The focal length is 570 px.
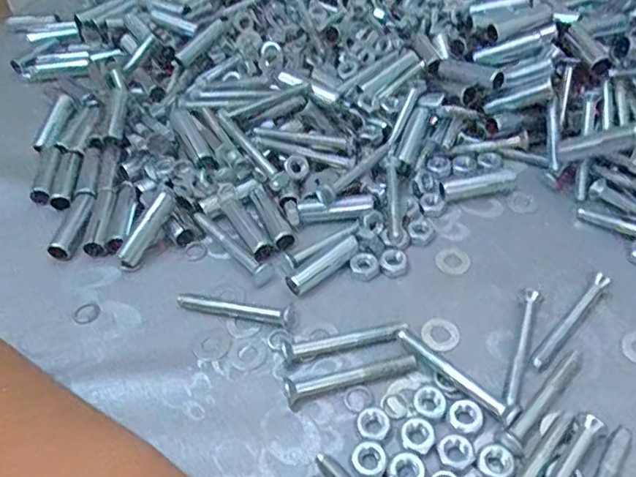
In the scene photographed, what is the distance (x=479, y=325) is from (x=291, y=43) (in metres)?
0.22

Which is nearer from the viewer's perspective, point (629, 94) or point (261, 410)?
point (261, 410)

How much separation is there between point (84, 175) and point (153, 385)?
0.15 m

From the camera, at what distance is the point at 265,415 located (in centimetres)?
22.9

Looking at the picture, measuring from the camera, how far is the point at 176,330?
0.26 metres

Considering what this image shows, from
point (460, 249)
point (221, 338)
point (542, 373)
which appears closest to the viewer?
point (542, 373)

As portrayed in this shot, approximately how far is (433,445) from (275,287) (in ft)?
0.33

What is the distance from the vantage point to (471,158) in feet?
1.06

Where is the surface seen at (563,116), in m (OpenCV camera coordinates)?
(0.135, -0.067, 0.314)

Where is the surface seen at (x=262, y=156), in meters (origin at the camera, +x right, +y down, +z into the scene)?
(-0.031, -0.045, 0.316)

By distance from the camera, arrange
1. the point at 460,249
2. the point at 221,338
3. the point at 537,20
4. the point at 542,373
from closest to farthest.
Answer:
the point at 542,373
the point at 221,338
the point at 460,249
the point at 537,20

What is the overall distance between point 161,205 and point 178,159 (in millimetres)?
34

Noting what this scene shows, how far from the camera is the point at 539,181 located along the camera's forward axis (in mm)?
309

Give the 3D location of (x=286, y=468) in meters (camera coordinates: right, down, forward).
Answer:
(-0.012, 0.085, 0.213)

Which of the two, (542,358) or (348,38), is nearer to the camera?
(542,358)

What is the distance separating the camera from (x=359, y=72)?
1.148 feet

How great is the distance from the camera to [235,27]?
0.38m

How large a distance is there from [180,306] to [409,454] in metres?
0.12

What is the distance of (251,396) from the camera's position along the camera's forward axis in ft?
0.77

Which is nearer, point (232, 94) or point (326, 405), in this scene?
point (326, 405)

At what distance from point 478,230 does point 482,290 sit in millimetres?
39

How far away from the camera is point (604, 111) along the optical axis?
30.2cm

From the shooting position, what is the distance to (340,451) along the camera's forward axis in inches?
8.47
